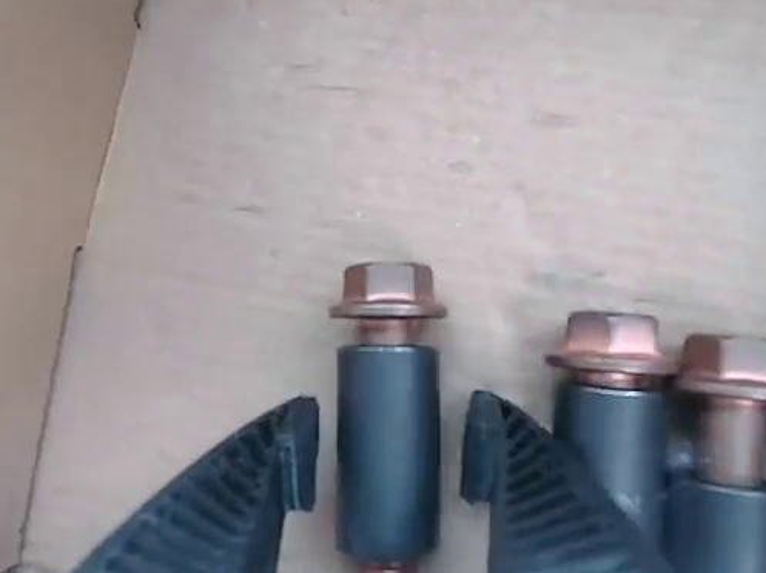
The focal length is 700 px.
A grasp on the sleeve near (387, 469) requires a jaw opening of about 19mm.
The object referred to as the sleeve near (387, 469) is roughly 38mm long.
